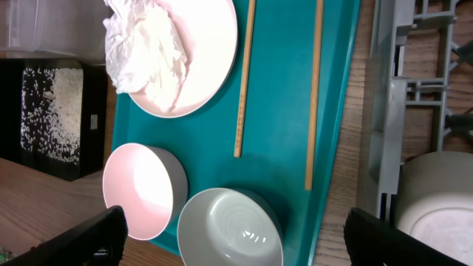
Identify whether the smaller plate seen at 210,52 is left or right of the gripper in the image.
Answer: Going by the photo, left.
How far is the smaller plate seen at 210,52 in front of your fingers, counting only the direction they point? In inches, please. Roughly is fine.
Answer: It's 9 in.
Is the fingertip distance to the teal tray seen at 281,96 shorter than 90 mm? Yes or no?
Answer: no
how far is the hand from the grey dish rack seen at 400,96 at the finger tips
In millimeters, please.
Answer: That's about 115 mm.
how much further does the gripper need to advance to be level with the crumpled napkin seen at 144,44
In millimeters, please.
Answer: It's 262 mm.
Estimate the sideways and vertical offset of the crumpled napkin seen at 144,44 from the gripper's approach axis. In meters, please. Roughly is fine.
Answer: Move the gripper 0.12 m to the left and 0.05 m up.
